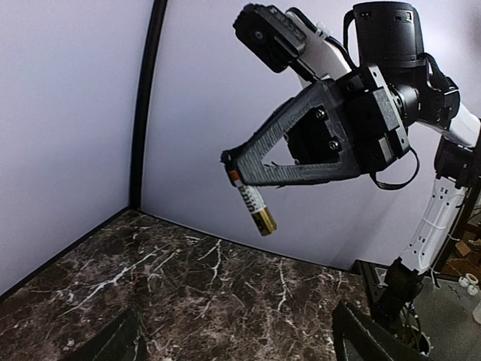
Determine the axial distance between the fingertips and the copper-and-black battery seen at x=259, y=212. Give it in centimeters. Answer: 6.4
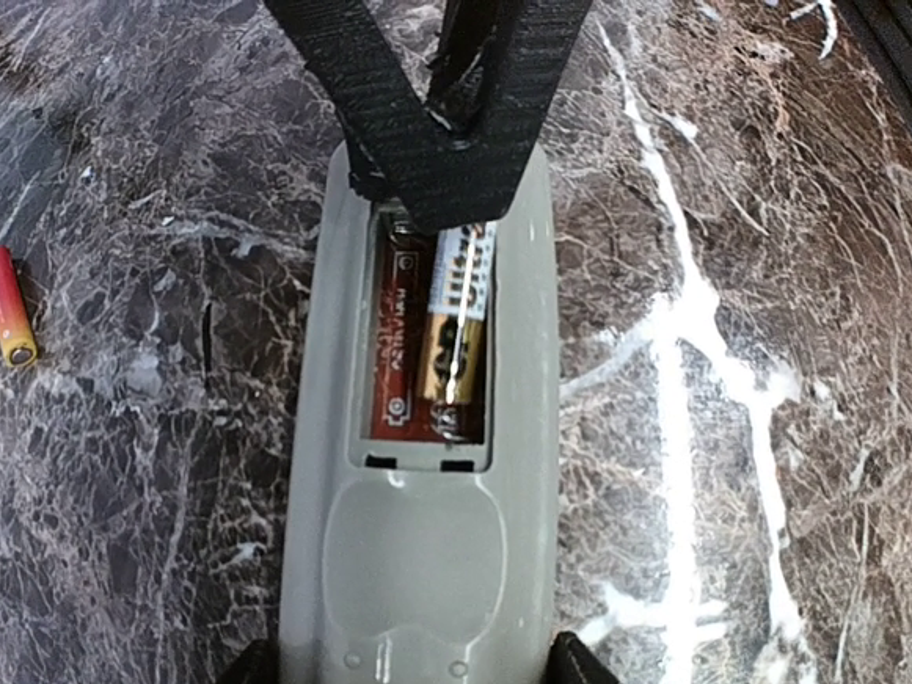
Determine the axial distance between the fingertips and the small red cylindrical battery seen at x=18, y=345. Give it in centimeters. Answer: 5.1
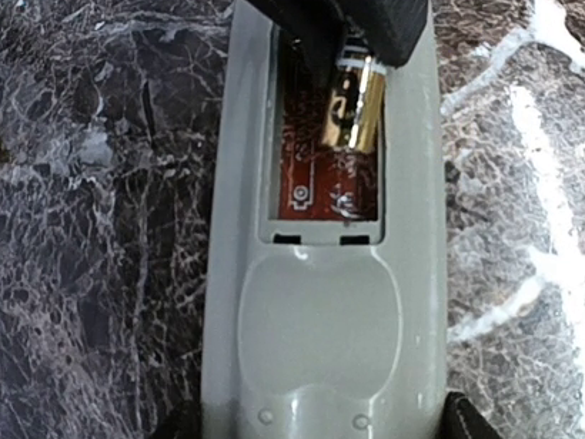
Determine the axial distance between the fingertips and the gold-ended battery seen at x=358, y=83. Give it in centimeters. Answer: 2.5
